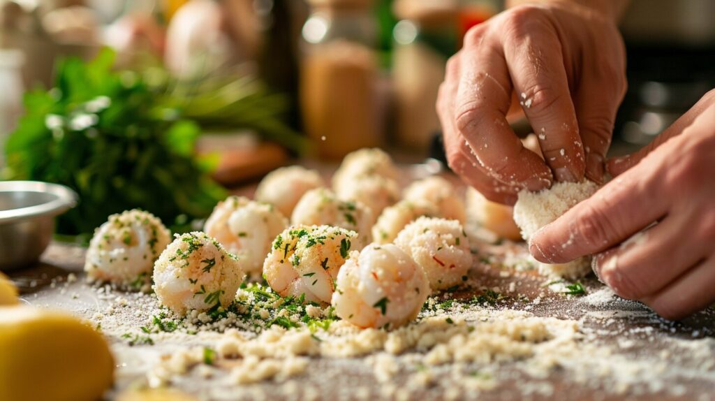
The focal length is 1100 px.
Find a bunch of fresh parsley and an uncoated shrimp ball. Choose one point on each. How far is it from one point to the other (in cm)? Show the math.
Bunch of fresh parsley: pixel (125, 142), depth ~ 66.8 cm
Uncoated shrimp ball: pixel (380, 287), depth ~ 44.5 cm
Difference across the image ~ 16.7 cm
Depth difference = 66.8 - 44.5 = 22.3 cm
Distance = sqrt(difference across the image**2 + depth difference**2) = sqrt(16.7**2 + 22.3**2) = 27.9 cm
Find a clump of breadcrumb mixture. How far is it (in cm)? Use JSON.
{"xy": [549, 212], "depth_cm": 49.8}
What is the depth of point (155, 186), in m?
0.67
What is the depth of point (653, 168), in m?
0.43
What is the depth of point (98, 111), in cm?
67.2
